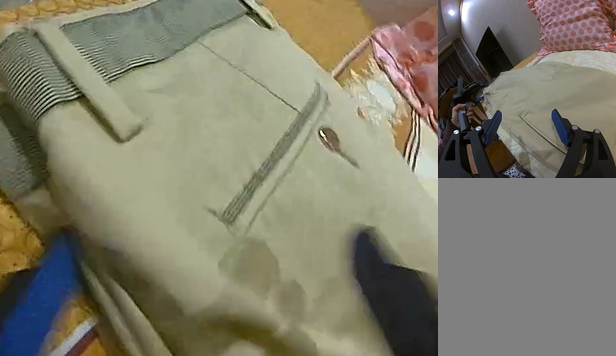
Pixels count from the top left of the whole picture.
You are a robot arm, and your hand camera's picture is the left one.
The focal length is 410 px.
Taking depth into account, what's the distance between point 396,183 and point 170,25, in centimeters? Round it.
13 centimeters

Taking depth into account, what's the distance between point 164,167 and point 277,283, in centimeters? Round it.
5 centimeters

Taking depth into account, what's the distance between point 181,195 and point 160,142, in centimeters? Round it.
2 centimeters

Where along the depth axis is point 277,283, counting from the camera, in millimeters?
127 millimeters

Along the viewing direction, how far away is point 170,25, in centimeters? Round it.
17 centimeters

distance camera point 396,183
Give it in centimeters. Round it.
19 centimeters

